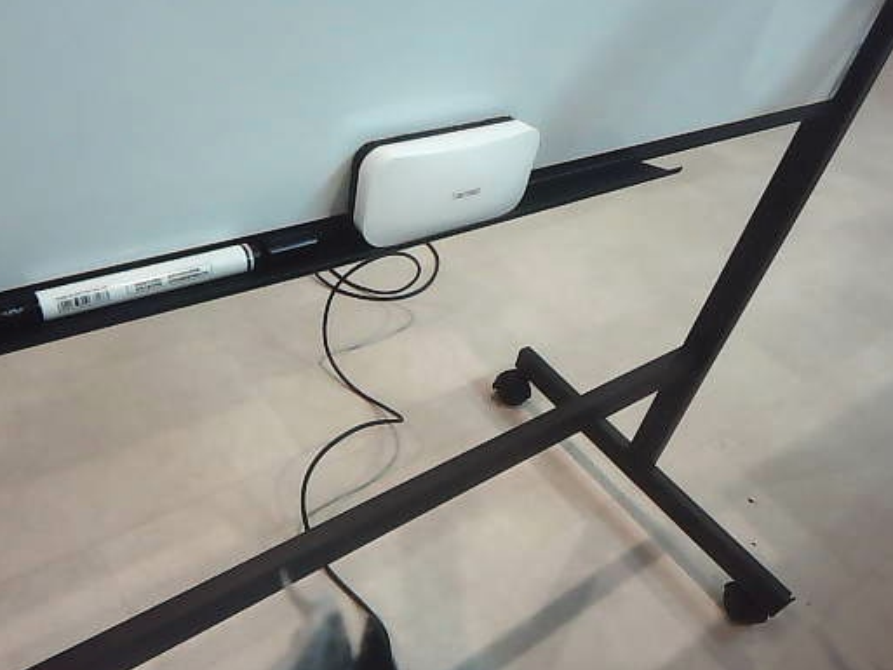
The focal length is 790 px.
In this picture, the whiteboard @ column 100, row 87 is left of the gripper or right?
Confirmed: left.

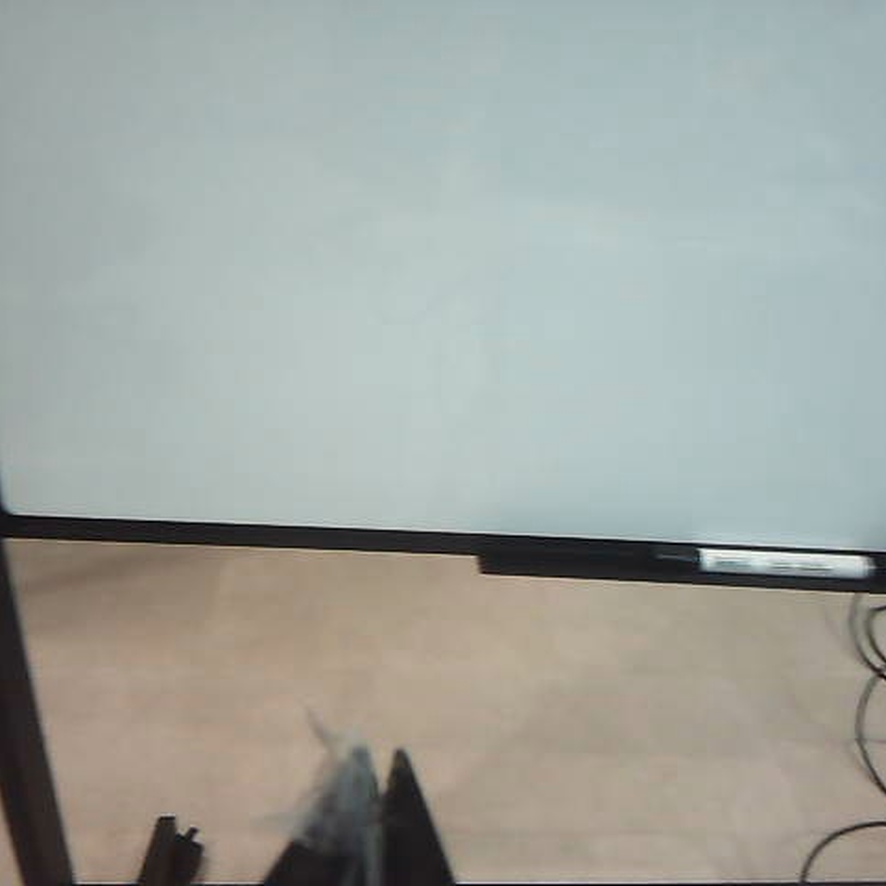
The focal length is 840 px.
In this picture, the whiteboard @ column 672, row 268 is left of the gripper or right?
Confirmed: right.

